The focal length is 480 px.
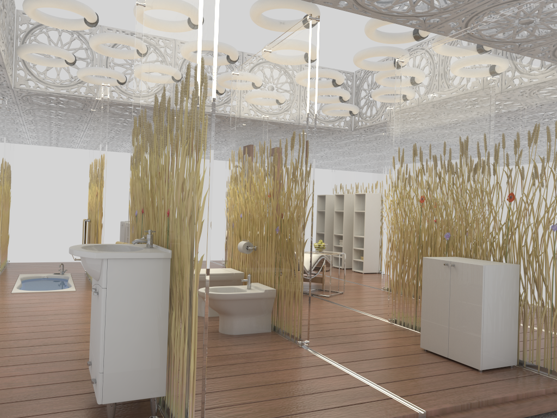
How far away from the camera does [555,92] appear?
10.6ft

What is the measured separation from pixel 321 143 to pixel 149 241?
374 inches

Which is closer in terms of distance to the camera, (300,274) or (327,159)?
(300,274)

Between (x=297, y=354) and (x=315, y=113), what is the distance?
6.06 ft

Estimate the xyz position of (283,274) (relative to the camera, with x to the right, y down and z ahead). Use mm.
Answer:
(39, 546, 4053)

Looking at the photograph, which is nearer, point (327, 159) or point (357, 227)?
point (357, 227)

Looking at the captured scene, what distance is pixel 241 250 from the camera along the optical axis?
4.61 meters

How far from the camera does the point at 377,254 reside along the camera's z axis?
890cm

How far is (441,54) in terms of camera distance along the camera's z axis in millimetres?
4211

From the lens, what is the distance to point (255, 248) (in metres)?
4.57

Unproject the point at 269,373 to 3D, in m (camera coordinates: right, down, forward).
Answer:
(-0.06, 1.06, 3.11)

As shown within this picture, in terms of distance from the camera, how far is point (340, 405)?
8.60ft

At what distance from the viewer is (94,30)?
784 centimetres

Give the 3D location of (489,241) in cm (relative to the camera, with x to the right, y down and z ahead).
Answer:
(161, 25, 368)

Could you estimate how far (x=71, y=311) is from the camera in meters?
4.77

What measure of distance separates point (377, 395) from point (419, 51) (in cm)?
313

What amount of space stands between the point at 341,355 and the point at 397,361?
406 mm

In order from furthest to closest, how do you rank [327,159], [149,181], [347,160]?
[327,159] → [347,160] → [149,181]

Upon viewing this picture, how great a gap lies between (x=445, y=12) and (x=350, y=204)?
559 cm

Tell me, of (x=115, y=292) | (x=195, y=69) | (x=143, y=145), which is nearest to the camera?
(x=195, y=69)

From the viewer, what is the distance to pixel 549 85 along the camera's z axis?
10.8 ft

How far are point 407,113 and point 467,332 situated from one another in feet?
7.06

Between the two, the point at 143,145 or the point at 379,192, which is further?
the point at 379,192
